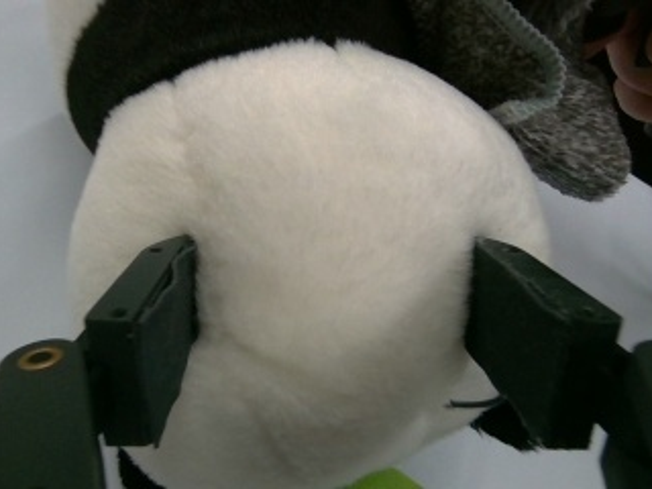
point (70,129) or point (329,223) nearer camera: Point (329,223).
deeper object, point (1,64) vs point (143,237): Point (1,64).
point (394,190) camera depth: 11 centimetres.
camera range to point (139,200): 10 centimetres.
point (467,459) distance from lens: 20 centimetres.
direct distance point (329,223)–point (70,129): 16 centimetres.
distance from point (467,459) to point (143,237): 17 centimetres.
